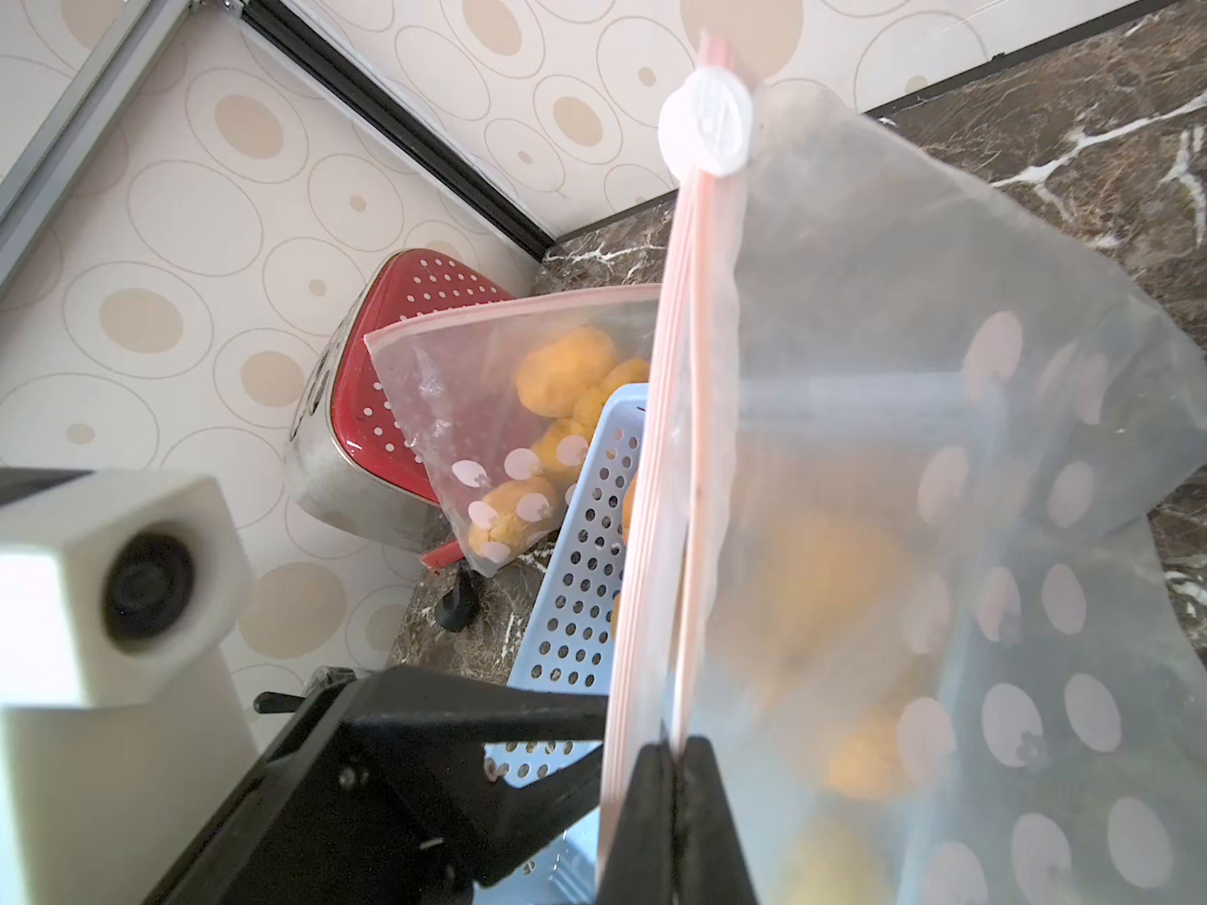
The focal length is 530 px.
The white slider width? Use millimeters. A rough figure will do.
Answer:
16
